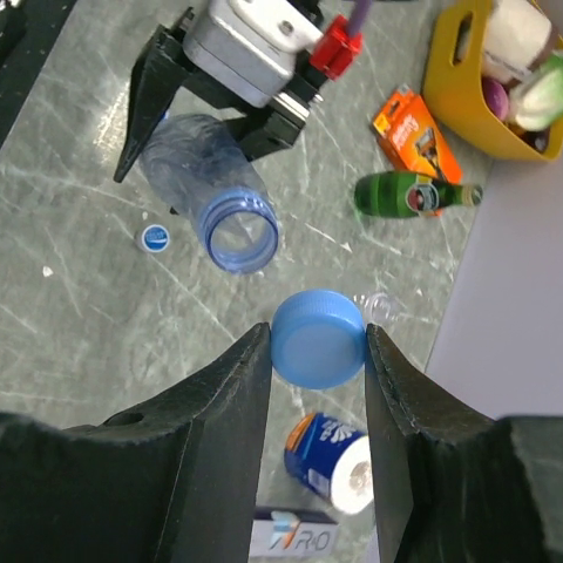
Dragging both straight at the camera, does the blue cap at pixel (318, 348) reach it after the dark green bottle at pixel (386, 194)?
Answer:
no
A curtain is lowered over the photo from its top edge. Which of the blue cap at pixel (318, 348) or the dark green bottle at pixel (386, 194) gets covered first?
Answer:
the dark green bottle
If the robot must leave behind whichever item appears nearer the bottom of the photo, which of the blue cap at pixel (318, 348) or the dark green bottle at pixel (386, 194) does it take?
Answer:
the dark green bottle
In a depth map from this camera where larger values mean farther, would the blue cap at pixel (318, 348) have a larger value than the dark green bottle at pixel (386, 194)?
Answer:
no
